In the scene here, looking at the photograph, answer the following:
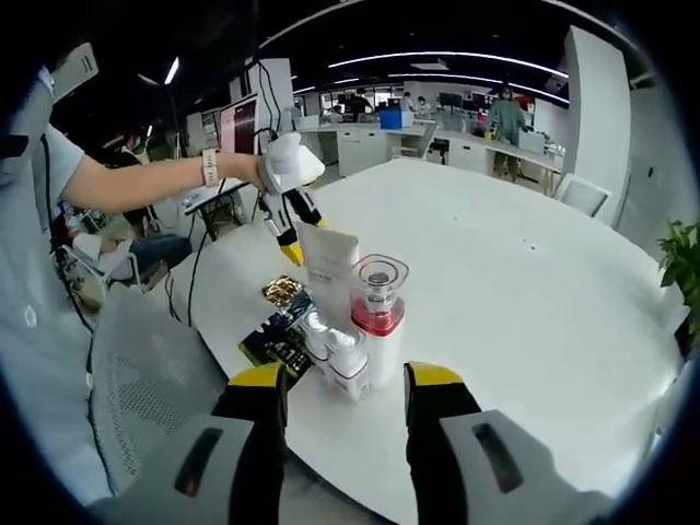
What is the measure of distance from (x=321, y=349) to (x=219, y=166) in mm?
278

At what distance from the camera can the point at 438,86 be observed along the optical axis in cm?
393.1

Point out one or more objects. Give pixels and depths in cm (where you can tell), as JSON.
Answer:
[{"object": "plant", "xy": [680, 263]}, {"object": "white tube", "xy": [328, 260], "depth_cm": 18.0}, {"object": "clear-capped bottle", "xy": [377, 301]}, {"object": "grey mesh chair", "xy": [142, 383]}]

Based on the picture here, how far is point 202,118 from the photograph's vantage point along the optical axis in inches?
141.48

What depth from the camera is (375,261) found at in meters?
0.17

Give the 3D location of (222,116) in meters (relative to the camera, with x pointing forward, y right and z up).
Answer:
(0.637, -0.463, 0.542)

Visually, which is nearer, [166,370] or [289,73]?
[166,370]

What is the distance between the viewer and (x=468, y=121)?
2.79 meters

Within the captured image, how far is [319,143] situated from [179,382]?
3856 millimetres

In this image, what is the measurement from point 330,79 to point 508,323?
612.8 centimetres

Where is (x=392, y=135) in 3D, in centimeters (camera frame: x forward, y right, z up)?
(240.1, 52.7, 150.9)

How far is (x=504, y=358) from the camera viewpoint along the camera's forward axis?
24.1 cm

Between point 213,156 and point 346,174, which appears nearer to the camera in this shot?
point 213,156

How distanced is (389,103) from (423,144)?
384.7cm

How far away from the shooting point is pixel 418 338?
291 millimetres

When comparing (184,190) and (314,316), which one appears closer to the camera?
(314,316)

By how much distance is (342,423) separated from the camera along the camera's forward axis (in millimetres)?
208

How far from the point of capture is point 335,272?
182 millimetres
